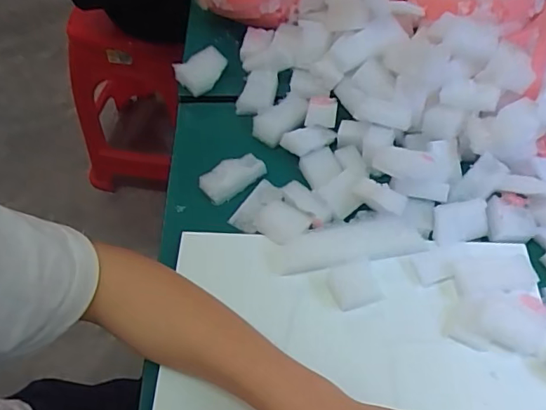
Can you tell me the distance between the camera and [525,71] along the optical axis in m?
0.464

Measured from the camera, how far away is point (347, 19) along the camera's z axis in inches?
20.69

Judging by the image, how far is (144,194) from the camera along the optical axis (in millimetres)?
1418

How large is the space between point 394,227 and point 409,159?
0.205 feet

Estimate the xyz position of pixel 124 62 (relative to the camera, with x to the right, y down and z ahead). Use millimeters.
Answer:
(-317, -303, 1069)

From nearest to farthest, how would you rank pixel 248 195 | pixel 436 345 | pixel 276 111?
1. pixel 436 345
2. pixel 248 195
3. pixel 276 111

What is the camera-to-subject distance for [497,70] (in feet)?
1.547

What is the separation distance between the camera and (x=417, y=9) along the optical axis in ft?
1.659

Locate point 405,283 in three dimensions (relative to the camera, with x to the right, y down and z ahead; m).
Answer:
(0.109, 0.065, 0.411)

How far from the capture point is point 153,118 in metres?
1.519

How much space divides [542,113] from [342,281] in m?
0.230

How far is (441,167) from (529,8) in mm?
208

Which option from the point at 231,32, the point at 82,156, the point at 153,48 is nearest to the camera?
the point at 231,32

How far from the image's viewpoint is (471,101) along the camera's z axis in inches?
18.13

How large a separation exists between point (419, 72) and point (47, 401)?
51.6cm

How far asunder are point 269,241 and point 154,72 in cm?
74.2

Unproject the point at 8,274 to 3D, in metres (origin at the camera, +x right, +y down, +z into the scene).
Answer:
(-0.157, 0.041, 0.297)

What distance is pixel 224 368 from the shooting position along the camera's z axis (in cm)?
31.5

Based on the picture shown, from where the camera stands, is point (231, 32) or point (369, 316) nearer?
point (369, 316)

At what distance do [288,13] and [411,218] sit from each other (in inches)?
12.32

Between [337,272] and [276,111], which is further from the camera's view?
[276,111]

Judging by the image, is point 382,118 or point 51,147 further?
point 51,147

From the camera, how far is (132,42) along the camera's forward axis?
102.2 centimetres
